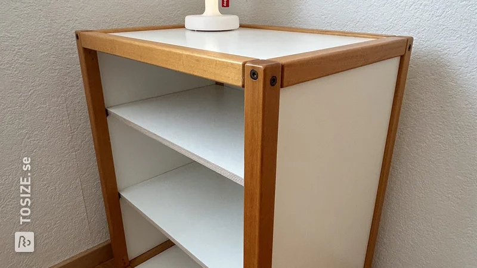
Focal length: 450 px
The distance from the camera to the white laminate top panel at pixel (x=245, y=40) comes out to 86.2cm.
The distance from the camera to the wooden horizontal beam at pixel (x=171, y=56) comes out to 74.0cm.
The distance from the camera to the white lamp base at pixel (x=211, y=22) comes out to 97.9cm.
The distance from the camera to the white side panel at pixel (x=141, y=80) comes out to 110.8cm.
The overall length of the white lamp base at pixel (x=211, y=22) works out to 11.8cm.
